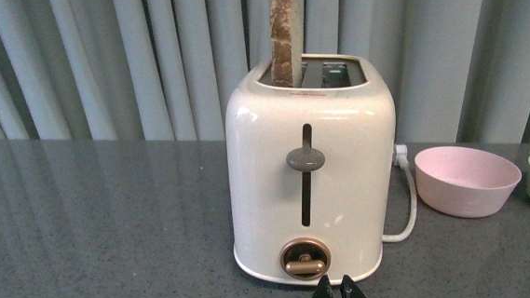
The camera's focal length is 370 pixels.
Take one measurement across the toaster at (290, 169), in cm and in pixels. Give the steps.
True span ≈ 11.7 cm
Opposite edges: (228, 169), (389, 169)
Span in the image = 389 - 228 = 161 px
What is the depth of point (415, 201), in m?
0.425
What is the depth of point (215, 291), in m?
0.311
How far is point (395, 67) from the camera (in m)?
0.602
